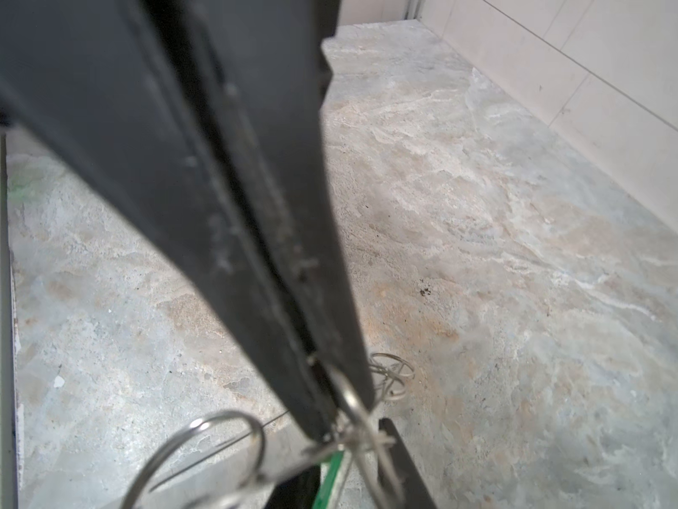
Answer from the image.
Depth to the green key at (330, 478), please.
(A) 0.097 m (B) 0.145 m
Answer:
A
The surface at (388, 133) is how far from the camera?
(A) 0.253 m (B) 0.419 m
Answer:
B
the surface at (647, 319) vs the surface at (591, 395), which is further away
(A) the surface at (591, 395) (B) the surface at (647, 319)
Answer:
B
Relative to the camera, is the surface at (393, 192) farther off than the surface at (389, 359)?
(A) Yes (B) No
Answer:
A
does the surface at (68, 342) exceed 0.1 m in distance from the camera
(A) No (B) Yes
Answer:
B
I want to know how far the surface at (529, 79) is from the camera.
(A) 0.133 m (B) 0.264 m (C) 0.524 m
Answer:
C
